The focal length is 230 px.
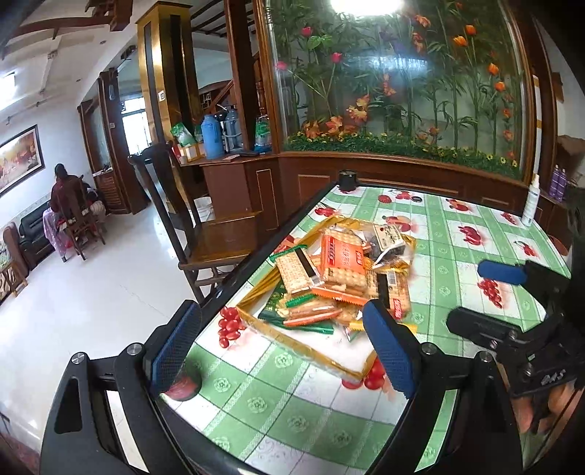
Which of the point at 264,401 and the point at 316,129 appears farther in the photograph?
the point at 316,129

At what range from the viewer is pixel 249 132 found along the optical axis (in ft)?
4.942

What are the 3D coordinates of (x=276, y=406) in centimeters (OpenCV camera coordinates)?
(-0.5, 18.2, 19.7)

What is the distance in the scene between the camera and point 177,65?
1.499 meters

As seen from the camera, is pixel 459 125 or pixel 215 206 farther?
pixel 215 206

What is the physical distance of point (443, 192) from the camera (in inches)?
42.70

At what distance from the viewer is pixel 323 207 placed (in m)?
0.599

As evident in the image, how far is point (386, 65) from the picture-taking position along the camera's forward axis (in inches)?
35.71

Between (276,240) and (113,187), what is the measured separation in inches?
154.39

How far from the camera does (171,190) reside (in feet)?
3.032

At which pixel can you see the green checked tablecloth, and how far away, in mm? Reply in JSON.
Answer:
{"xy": [278, 412], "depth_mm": 190}

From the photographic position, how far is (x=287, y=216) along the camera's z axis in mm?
1726

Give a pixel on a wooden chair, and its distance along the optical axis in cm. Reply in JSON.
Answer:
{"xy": [204, 234], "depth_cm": 113.3}

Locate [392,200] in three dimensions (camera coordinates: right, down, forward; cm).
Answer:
(33.2, -11.7, 60.9)

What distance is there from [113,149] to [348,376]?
3.886 m

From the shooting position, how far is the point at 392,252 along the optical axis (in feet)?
1.033

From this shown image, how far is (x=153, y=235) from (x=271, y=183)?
5.290ft

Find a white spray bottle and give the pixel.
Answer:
[530, 202]

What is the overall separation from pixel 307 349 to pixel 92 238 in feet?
11.253

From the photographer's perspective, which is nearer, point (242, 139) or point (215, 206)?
point (242, 139)
